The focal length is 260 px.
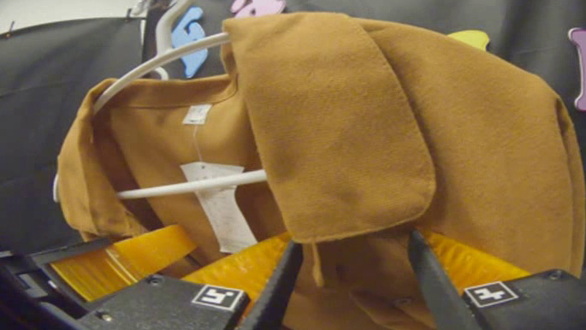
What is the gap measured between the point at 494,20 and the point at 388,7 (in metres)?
0.26

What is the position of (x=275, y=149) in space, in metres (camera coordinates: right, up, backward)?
(-0.008, 0.008, -0.116)

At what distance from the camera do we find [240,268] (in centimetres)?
10.6

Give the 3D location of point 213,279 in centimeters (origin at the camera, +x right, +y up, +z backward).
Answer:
(-3.7, -5.4, -9.6)

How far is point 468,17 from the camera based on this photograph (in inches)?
15.10

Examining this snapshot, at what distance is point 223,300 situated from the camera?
75mm

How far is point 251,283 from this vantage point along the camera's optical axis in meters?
0.09

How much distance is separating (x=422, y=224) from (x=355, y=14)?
0.60 metres

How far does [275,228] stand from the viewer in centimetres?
16.4

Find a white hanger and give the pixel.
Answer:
(162, 60)

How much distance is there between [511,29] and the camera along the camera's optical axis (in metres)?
0.34

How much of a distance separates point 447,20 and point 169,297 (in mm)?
666

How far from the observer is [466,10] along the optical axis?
376 millimetres

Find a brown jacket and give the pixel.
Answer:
[400, 153]

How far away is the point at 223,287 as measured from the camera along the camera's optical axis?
0.273 feet

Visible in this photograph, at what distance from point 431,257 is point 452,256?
1.2 centimetres
